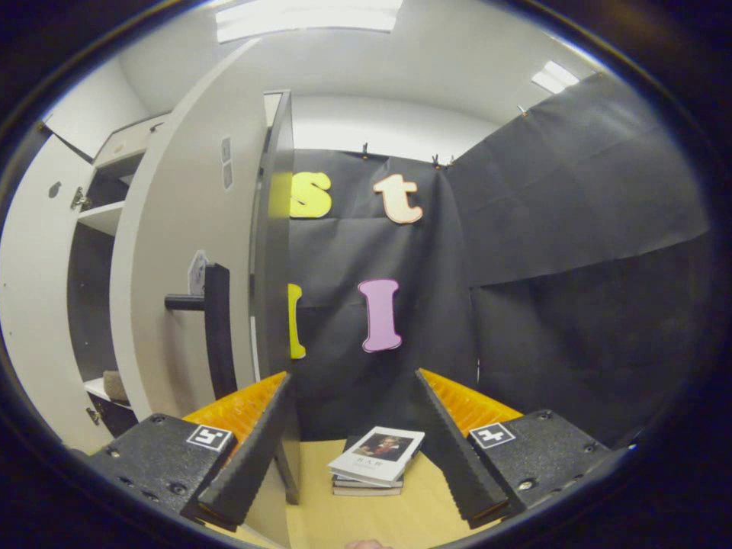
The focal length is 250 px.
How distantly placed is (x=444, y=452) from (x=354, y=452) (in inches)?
24.67

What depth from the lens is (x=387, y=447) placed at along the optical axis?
51.3cm

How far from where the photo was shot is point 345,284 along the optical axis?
0.882 metres

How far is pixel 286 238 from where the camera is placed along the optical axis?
0.596 metres

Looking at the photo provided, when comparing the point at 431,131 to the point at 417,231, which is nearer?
the point at 417,231

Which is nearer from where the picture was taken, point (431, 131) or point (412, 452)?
point (412, 452)

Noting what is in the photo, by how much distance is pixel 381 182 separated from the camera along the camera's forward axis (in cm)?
103.6

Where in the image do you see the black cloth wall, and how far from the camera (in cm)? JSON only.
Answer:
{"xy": [544, 267], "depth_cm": 66.0}

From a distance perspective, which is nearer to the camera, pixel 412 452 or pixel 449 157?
pixel 412 452

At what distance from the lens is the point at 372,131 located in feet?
4.649

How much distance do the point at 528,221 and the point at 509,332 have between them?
471 millimetres

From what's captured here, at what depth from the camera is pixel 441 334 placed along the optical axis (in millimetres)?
930

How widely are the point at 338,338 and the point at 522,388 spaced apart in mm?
769

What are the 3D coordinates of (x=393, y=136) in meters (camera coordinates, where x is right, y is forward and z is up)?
(0.203, 1.417, 1.072)

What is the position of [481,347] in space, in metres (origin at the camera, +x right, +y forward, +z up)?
(0.488, 0.900, -0.339)

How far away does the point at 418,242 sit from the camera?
0.993 meters

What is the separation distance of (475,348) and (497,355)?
0.114m

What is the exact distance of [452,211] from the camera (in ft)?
3.470
